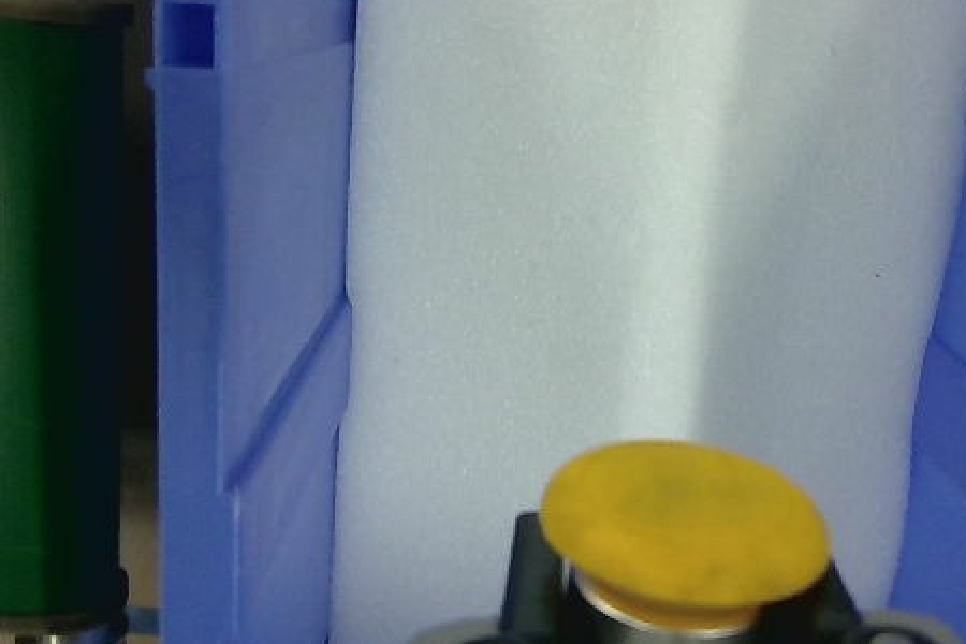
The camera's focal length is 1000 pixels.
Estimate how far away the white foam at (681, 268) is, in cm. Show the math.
Real size ≈ 17.0 cm
Edges: (351, 234), (934, 295)
Apparent size = √((934 - 351)² + (295 - 234)²) = 586 px
Distance from the camera = focal length × real size / apparent size = 1000 × 17.0 / 586 = 29.0 cm
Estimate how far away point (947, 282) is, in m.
0.292
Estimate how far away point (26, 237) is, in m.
0.233
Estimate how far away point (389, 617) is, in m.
0.302
